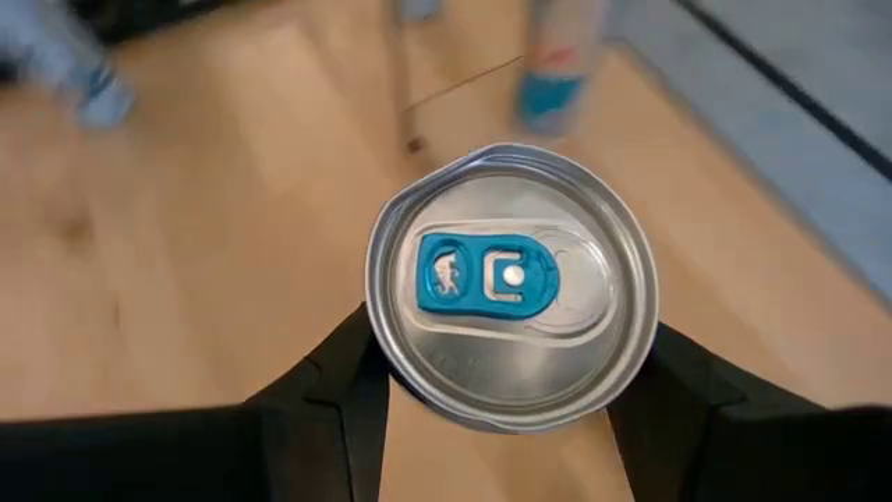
Planning a pinch grasp on the silver-and-blue canned beverage at (512, 301): how wide is it?
(A) 5.3 cm
(B) 3.6 cm
=> (A)
From the camera, how far is the silver-and-blue canned beverage at (512, 301)?
(A) 8.2 cm
(B) 14.3 cm
=> (A)
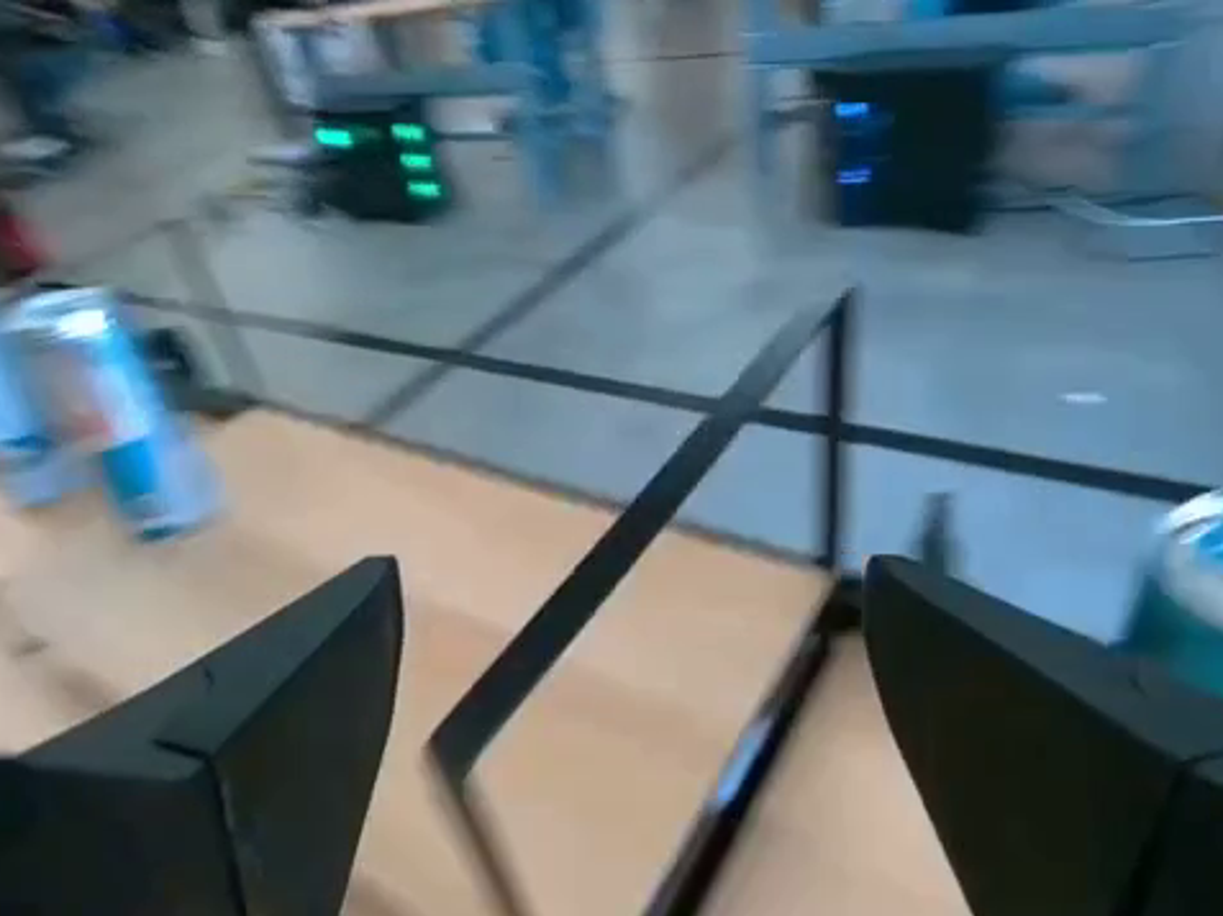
From the camera, how far is the silver-and-blue canned beverage at (124, 432)?
(A) 76.5 cm
(B) 41.8 cm
=> (B)
